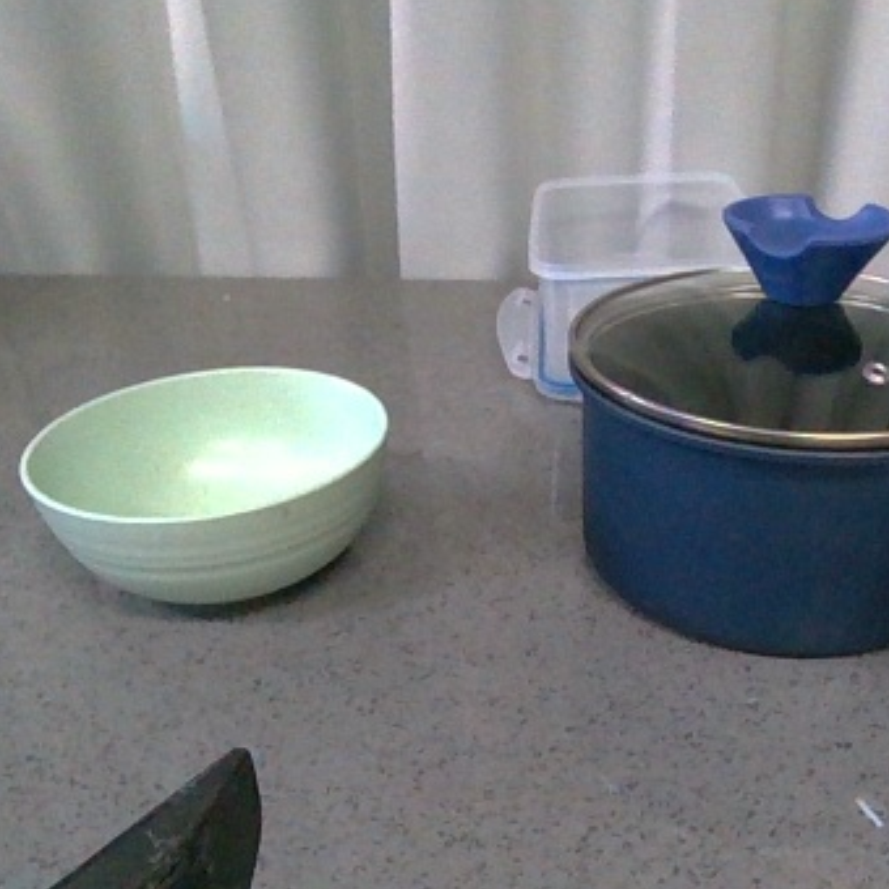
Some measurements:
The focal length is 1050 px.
* **left or right from the jaws to the green bowl at <200, 487>:** left
* **forward reach from the fingertips to the green bowl at <200, 487> (millimeters):** 322
